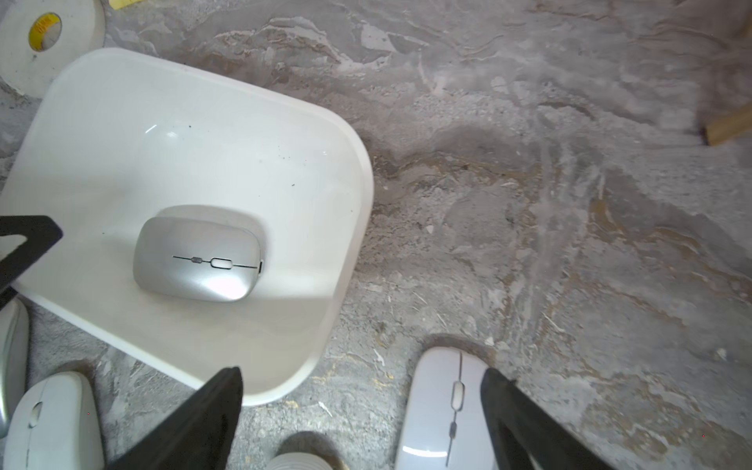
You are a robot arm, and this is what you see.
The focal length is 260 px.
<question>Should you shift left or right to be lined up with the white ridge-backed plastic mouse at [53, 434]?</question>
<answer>left</answer>
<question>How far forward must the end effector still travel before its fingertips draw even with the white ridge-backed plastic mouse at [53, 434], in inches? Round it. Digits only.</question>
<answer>2</answer>
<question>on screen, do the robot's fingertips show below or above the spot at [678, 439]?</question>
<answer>above</answer>
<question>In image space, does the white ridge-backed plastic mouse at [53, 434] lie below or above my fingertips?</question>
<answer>below</answer>
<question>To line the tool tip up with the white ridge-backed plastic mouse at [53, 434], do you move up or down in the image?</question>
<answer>down</answer>
